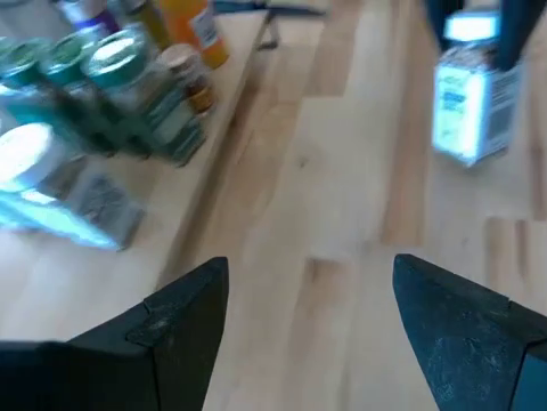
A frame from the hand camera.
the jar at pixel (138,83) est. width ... 45 mm
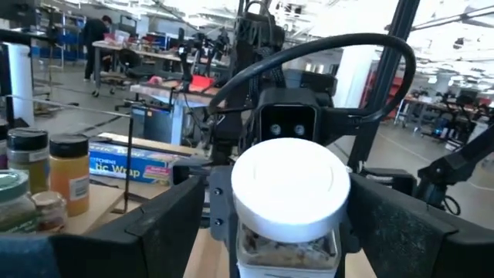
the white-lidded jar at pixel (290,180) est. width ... 41 mm
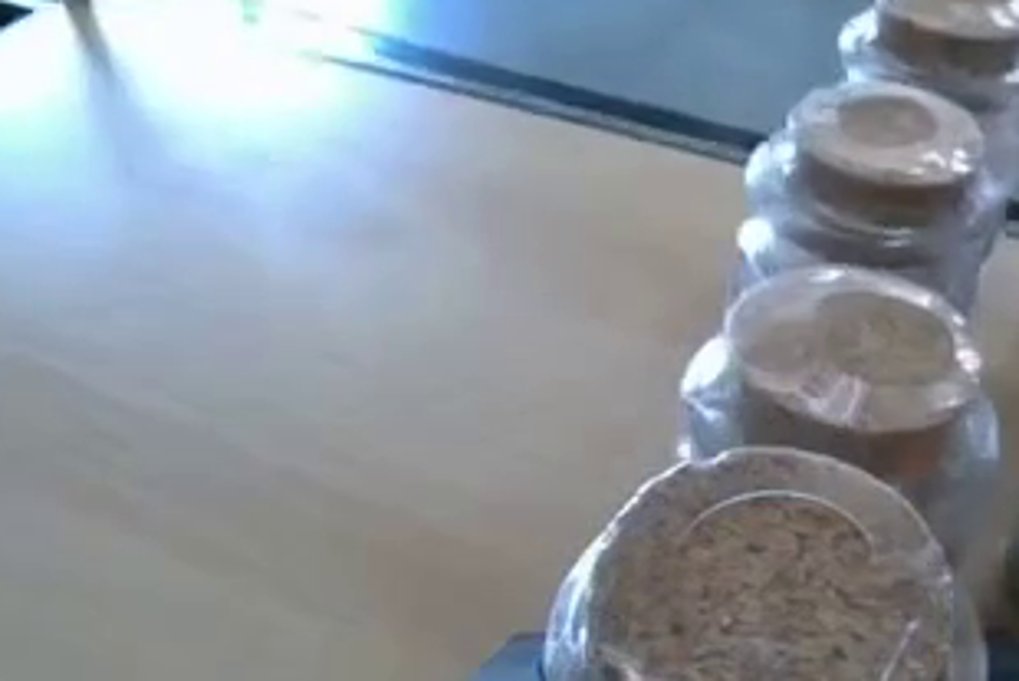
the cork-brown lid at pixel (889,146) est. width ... 27 mm
